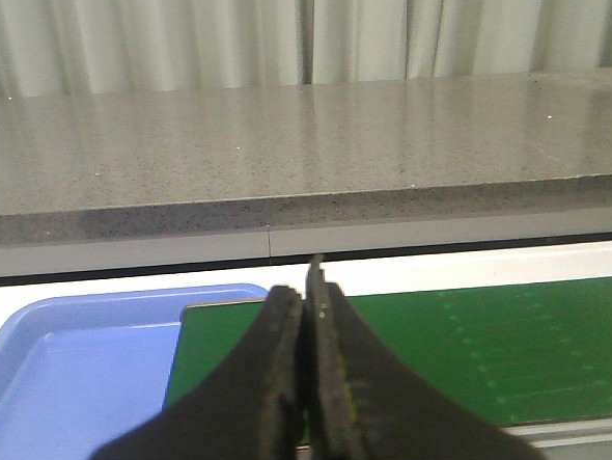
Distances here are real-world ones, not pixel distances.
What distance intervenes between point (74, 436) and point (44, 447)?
22 mm

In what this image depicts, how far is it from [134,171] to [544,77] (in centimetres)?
88.9

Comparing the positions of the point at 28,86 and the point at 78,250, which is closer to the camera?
the point at 78,250

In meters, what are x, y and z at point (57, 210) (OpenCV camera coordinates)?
(-0.285, -0.023, 0.586)

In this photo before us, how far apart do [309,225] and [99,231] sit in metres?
0.249

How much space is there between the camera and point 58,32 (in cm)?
110.5

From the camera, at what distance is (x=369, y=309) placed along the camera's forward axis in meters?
0.444

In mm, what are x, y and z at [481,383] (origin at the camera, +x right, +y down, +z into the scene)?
(122, 106, 365)

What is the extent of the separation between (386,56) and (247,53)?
0.322 meters

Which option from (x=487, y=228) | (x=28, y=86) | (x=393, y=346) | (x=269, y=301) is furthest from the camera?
(x=28, y=86)

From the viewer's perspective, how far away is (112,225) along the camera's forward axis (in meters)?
0.599

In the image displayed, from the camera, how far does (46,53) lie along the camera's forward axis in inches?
43.73

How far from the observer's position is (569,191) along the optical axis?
2.011 ft

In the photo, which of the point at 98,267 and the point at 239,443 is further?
the point at 98,267

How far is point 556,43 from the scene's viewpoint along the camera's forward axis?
1230 mm

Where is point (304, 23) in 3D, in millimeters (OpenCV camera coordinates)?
(-4, -468, 1132)

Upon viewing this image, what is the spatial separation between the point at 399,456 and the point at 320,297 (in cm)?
5.0

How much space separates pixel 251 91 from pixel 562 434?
0.949 metres

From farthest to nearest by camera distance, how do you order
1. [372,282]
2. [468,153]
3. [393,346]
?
[468,153] → [372,282] → [393,346]

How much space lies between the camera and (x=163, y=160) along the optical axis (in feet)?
2.372

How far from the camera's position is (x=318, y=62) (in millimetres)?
1164

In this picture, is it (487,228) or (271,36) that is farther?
(271,36)

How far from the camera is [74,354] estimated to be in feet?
1.672
